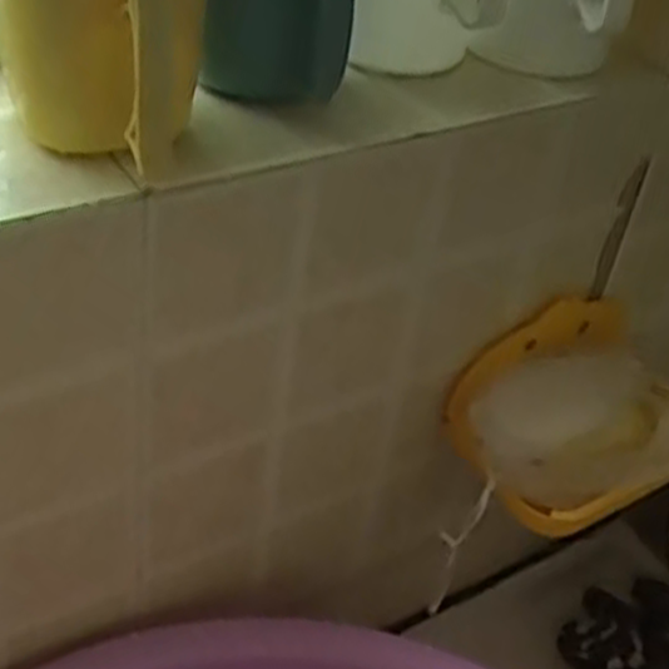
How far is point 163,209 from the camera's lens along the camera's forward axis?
37.6 cm

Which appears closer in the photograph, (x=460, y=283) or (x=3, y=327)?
(x=3, y=327)

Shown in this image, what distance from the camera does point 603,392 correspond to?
1.809ft

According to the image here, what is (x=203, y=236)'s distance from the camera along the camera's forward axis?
39.4cm

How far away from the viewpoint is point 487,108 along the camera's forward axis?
18.13 inches

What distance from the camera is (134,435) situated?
17.54 inches

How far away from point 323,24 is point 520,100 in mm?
120

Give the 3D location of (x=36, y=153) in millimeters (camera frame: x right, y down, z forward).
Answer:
(-116, -71, 382)

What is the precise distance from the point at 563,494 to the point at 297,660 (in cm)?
16.4

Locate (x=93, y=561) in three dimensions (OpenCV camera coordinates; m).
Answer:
(-0.117, 0.110, 0.482)

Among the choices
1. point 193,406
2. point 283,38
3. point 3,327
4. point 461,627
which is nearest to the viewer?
point 3,327

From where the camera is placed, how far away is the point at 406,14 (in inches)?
19.47

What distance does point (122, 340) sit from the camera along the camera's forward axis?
0.398m

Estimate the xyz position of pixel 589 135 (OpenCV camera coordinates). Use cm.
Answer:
(12.8, -10.0, 50.7)

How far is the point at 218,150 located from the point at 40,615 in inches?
9.47

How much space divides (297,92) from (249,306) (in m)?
0.095

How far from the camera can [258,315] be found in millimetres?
438

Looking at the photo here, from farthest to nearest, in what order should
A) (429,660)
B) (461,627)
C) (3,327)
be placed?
(461,627)
(429,660)
(3,327)

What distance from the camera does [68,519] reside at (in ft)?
1.484

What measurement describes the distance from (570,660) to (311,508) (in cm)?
25.1

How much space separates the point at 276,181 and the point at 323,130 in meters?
0.037

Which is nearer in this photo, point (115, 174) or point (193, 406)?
point (115, 174)
